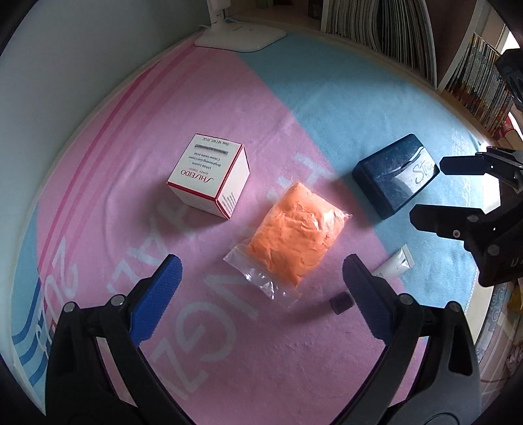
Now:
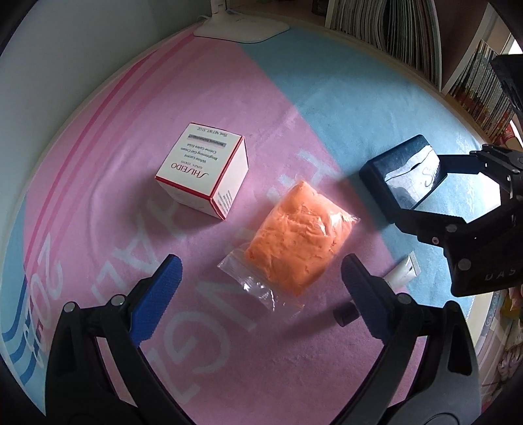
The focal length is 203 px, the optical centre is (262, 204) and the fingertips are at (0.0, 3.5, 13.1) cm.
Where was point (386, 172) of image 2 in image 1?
[377, 171]
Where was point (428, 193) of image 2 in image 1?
[419, 189]
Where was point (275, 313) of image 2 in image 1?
[275, 301]
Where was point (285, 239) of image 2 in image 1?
[282, 234]
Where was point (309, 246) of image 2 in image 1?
[304, 240]
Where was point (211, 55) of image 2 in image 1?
[212, 65]
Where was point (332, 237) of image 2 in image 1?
[325, 231]
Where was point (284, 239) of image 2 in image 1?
[281, 234]
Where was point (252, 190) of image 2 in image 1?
[253, 191]
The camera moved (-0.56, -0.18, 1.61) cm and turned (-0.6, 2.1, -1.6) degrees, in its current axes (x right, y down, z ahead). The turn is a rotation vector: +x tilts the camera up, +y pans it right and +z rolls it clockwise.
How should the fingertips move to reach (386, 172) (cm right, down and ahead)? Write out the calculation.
In image 1: (377, 171)
Lens distortion: too large to triangulate
Estimated depth ≈ 12.9 cm
Right of the camera ≈ 9.3 cm
Down from the camera ≈ -2.4 cm
From the fingertips = (right, down, depth) - fingertips = (9.3, -2.4, 12.9) - (0.0, 3.5, 13.1) = (9.3, -5.9, -0.2) cm
If I closed now, would that point be between the fingertips? no
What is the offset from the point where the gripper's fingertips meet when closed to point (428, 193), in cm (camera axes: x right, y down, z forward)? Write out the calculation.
In image 1: (419, 189)
Lens distortion: too large to triangulate
Estimated depth ≈ 12.6 cm
Right of the camera ≈ 13.7 cm
Down from the camera ≈ -1.0 cm
From the fingertips = (right, down, depth) - fingertips = (13.7, -1.0, 12.6) - (0.0, 3.5, 13.1) = (13.7, -4.5, -0.5) cm
If I closed now, would that point be between the fingertips? no
